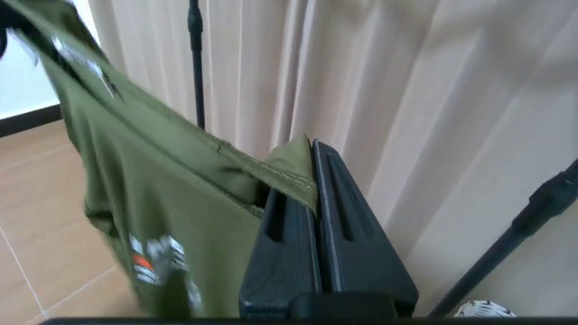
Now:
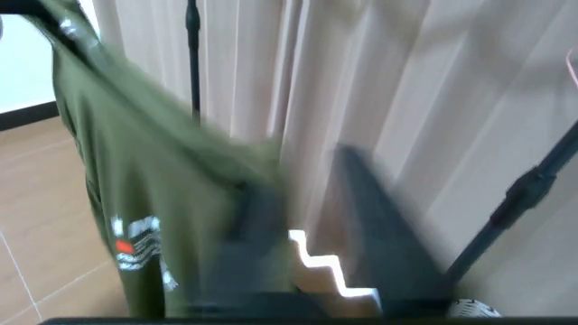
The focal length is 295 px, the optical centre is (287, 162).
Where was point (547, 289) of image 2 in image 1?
[564, 289]
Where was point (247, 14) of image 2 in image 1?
[251, 15]
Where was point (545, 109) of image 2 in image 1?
[563, 108]
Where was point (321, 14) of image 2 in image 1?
[328, 14]
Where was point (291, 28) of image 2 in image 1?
[296, 28]
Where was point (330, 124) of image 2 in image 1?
[337, 125]
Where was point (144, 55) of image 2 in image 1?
[145, 58]
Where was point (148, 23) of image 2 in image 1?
[148, 26]
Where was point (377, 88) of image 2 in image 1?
[386, 89]
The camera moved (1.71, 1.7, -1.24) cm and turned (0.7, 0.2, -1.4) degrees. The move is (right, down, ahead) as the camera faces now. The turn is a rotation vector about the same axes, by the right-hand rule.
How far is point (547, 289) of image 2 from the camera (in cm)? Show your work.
Same point in image 1: (564, 289)
Lens distortion: small
Corrected for the turn = (564, 289) rotated by (-0.7, -0.2, 1.4) degrees = (560, 300)
Parallax in x = 560 − 547 = 13 px
Pixels from centre = 560 − 287 = 273 px
Depth = (focal length × move right − pixels from centre × move ahead) ÷ parallax = (295 × 1.71 − 273 × (-1.24)) ÷ 13 = (504.45 − (-338.52)) ÷ 13 = 842.97 ÷ 13 = 64.8 cm
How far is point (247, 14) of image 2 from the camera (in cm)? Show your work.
Same point in image 1: (251, 15)
Lens distortion: small
Corrected for the turn = (251, 15) rotated by (-0.7, -0.2, 1.4) degrees = (254, 19)
Parallax in x = 254 − 247 = 7 px, too small to triangulate
Depth by eye ≈ 73.1 cm
